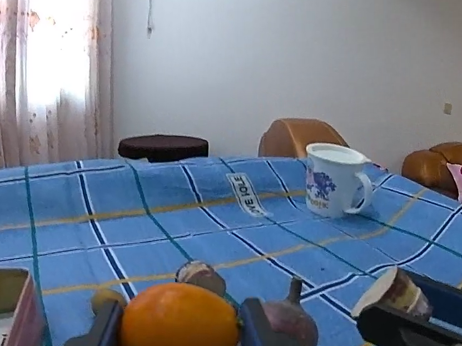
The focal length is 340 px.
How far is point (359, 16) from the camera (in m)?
2.04
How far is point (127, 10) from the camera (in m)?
2.30
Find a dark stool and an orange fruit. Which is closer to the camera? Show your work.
Dark stool: pixel (161, 149), depth ≈ 210.6 cm
Orange fruit: pixel (179, 329), depth ≈ 10.1 cm
Compare the depths: 10.1 < 210.6
Answer: orange fruit
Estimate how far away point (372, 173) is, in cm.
54.4
